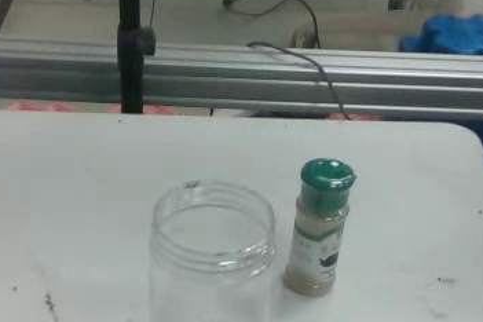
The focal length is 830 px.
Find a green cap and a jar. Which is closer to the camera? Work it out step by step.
Green cap: at (328, 179), depth ≈ 57.1 cm
Jar: at (212, 321), depth ≈ 41.5 cm
Comparison: 41.5 < 57.1
Closer: jar
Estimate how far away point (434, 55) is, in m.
1.052
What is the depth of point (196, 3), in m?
2.421
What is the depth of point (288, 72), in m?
1.012
